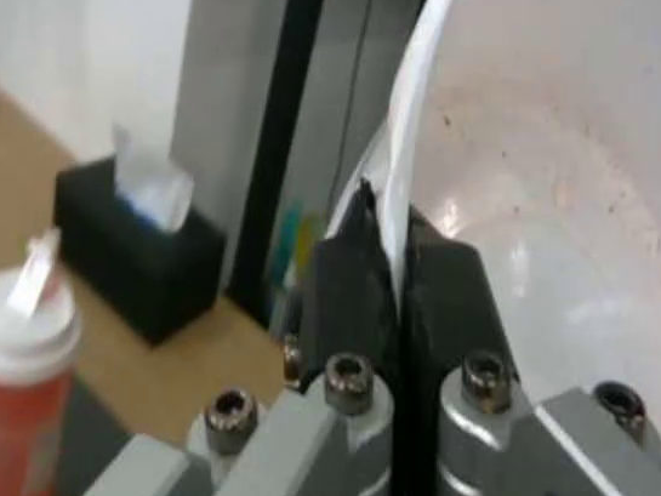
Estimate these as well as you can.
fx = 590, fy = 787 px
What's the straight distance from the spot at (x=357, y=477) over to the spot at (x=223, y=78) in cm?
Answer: 87.3 centimeters
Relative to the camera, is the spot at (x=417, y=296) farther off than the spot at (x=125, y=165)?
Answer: no
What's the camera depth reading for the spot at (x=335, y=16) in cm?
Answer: 102.8 centimeters
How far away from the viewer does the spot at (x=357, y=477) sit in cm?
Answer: 8.9 centimeters
